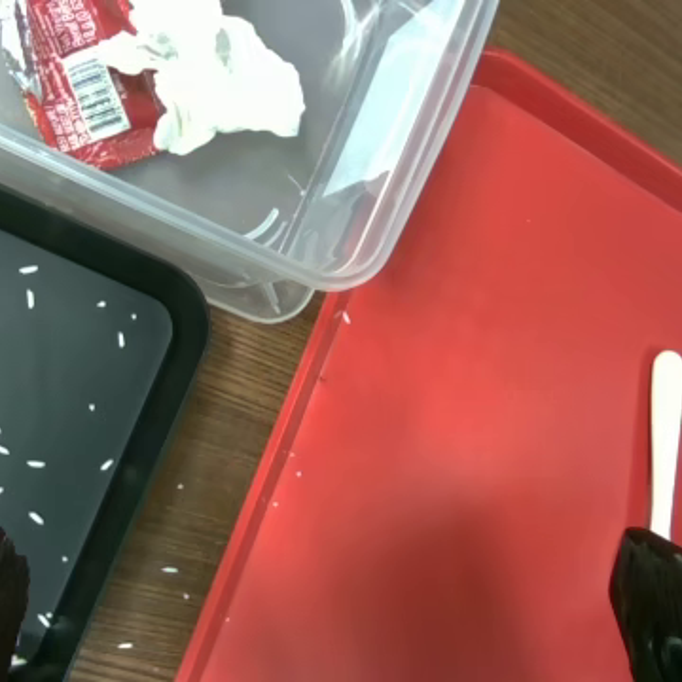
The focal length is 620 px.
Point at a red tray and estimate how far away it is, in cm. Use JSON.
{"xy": [451, 491], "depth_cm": 31.3}
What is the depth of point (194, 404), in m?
0.272
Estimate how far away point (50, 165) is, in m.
0.157
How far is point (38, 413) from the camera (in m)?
0.249
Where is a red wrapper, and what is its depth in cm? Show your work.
Pixel: (97, 107)
Edges: (40, 84), (152, 84)
Apparent span = 152 - 40 = 112 px
Real span ≈ 4.2 cm
Distance = focal length × real span / apparent span = 620 × 4.2 / 112 = 23.2 cm
